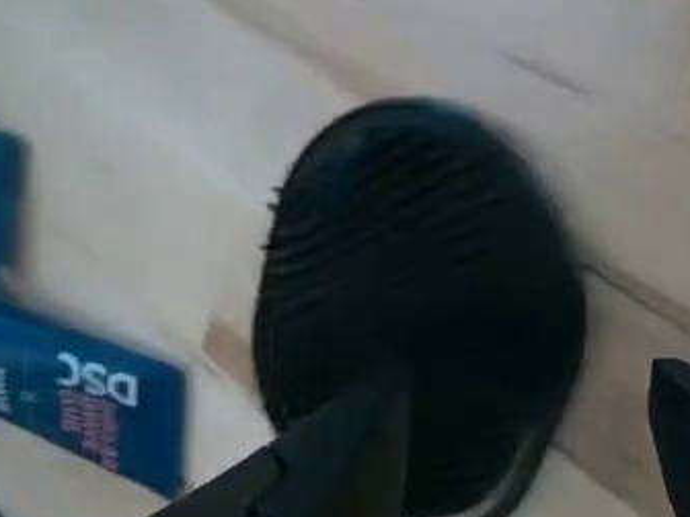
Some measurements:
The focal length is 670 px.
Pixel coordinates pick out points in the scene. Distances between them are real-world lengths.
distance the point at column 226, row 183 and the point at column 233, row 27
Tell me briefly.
3.4 cm

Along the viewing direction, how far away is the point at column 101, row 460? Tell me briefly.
I'd say 20.4 cm.

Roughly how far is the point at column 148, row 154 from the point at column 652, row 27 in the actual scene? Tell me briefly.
Somewhere around 12.0 cm.

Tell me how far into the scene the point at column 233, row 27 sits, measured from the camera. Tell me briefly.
Roughly 14.3 cm from the viewpoint.

